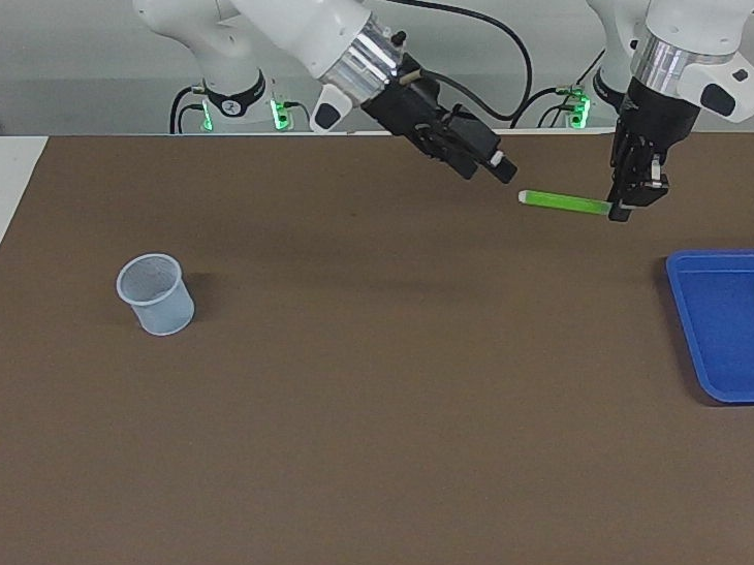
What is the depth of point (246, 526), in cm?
82.3
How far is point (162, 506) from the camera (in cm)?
83.6
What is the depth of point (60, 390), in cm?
92.3
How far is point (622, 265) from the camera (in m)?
1.07
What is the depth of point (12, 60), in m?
1.79
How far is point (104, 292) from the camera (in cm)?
101.2
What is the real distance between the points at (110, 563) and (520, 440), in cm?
55.1
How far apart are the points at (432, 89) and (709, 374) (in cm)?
60.6
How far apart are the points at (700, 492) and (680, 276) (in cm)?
34.1
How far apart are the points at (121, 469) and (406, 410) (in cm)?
39.5
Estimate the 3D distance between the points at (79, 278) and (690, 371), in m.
0.98
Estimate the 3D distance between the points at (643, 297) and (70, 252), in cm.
95.6
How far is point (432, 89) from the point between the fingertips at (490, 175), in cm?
13.0
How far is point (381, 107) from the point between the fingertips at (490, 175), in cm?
15.6
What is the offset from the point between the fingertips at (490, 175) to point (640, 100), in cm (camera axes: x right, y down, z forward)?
13.9, -5.9, -10.5
